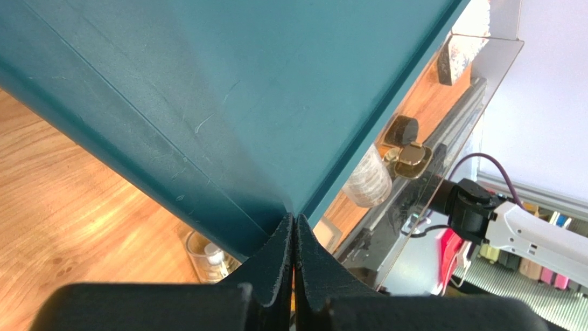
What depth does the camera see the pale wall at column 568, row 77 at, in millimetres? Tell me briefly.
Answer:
Maybe 669mm.
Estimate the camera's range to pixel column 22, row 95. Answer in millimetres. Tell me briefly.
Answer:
Roughly 79mm from the viewpoint.
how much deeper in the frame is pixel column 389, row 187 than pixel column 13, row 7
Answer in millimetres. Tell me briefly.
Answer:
232mm farther.
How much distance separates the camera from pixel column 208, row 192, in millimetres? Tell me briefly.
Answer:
118mm from the camera.
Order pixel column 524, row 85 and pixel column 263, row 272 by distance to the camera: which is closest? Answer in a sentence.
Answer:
Pixel column 263, row 272 is the nearer one.
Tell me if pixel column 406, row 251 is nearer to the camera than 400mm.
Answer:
Nope
